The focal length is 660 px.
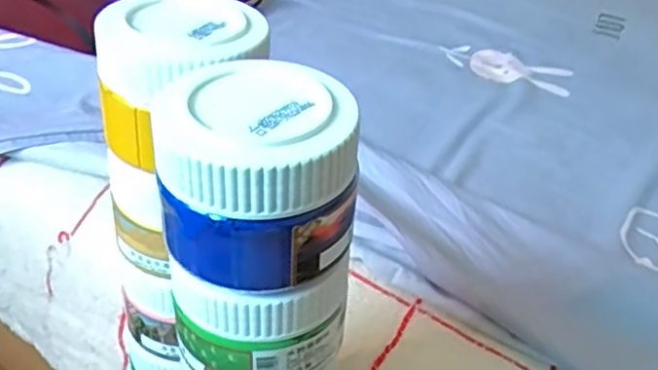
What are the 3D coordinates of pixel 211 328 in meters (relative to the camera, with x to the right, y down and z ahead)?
(-0.039, 0.048, 0.220)

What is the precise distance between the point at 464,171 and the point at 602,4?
54.7 cm

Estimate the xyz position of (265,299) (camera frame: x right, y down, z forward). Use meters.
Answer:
(-0.020, 0.036, 0.207)

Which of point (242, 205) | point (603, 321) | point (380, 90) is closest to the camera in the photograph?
point (242, 205)

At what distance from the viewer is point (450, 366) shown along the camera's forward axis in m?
0.43

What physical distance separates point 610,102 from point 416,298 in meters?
0.42

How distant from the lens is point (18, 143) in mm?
572

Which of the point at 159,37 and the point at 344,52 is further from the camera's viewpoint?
the point at 344,52

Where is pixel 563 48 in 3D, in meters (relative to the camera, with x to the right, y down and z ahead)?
(0.307, -0.180, 0.870)

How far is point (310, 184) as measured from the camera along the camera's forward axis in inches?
7.24

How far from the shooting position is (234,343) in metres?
0.22

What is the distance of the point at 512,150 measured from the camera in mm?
640

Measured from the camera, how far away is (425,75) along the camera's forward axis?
0.77 m

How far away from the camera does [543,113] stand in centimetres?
70.8

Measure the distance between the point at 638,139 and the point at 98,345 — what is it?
559mm

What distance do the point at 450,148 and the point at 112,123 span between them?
442mm

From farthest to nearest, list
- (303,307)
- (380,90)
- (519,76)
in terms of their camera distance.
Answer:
1. (519,76)
2. (380,90)
3. (303,307)

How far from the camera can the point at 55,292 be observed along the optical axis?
1.789ft

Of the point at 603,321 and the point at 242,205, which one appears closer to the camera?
the point at 242,205

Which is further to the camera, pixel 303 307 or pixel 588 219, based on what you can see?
pixel 588 219

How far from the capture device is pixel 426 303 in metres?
0.47

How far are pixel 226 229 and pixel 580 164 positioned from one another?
523 millimetres

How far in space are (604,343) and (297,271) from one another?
1.060 feet
